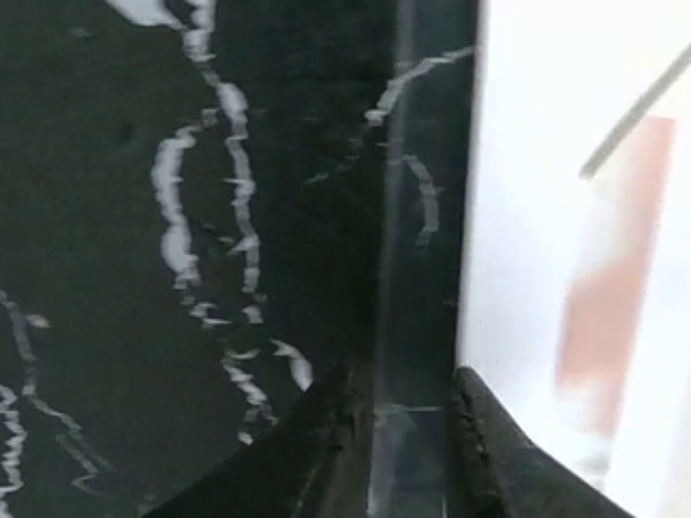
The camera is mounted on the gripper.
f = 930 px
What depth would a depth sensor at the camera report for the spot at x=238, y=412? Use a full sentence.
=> The distance between the camera and the spot at x=238, y=412 comes out to 0.166 m.
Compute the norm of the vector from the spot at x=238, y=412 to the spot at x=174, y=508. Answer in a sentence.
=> A straight line from the spot at x=238, y=412 to the spot at x=174, y=508 would be 0.079 m long.
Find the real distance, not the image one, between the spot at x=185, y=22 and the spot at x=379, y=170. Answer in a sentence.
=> Measured in 3D, the distance from the spot at x=185, y=22 to the spot at x=379, y=170 is 0.035 m.
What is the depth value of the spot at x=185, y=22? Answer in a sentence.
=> The spot at x=185, y=22 has a depth from the camera of 0.128 m.
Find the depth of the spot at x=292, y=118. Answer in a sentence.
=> Seen from the camera, the spot at x=292, y=118 lies at a depth of 0.135 m.
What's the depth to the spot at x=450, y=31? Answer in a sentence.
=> The distance between the lens and the spot at x=450, y=31 is 0.127 m.
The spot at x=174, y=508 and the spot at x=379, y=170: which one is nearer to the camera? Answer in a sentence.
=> Between the spot at x=174, y=508 and the spot at x=379, y=170, the one more in the foreground is the spot at x=174, y=508.
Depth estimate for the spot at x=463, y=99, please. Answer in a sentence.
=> In this image, the depth of the spot at x=463, y=99 is roughly 0.132 m.
